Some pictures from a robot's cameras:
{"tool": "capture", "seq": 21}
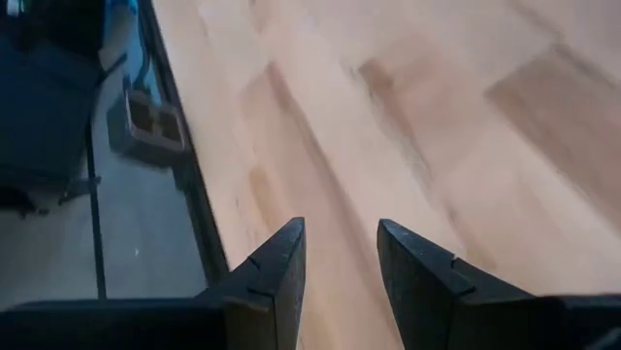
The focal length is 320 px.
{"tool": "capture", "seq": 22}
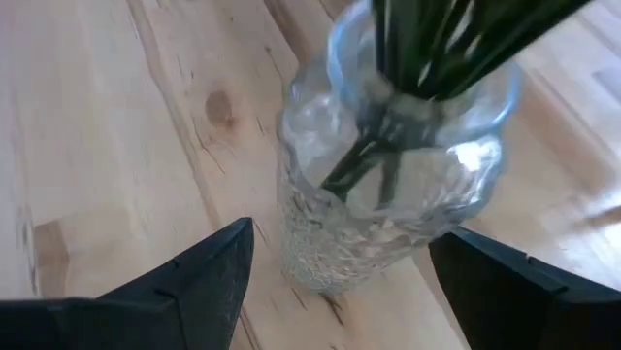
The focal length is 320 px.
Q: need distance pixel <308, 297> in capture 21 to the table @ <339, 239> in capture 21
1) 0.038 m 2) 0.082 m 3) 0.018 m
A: 1
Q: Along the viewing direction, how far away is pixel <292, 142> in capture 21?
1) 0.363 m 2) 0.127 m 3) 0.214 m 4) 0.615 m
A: 3
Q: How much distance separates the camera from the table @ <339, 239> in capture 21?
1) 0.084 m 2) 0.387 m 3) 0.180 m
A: 3
